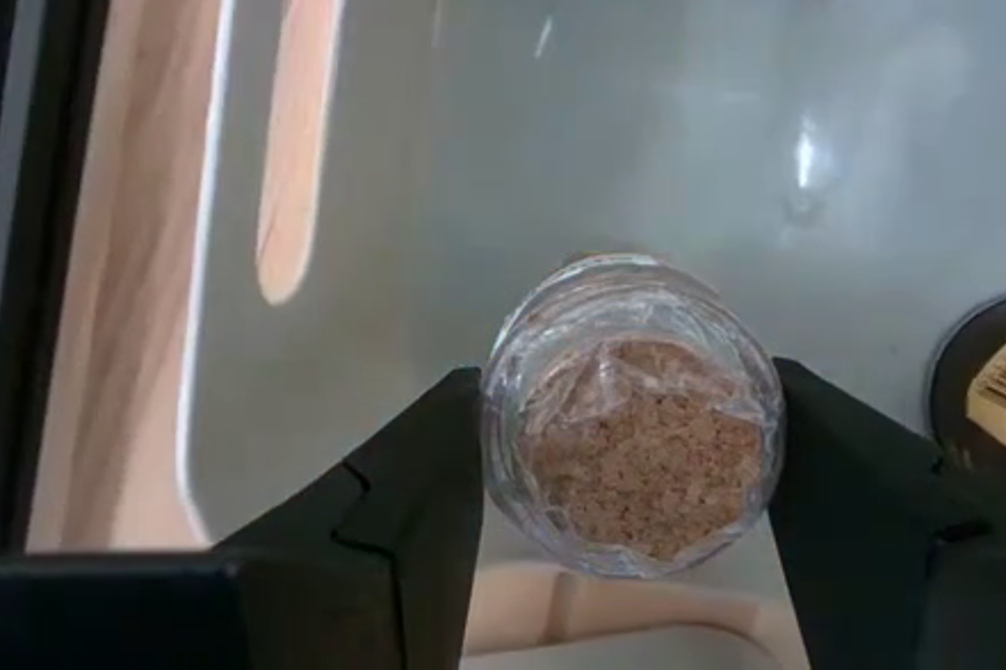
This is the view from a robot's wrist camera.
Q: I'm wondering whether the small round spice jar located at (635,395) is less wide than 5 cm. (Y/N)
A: Y.
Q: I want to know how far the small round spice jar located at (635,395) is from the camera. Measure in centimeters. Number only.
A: 8.5
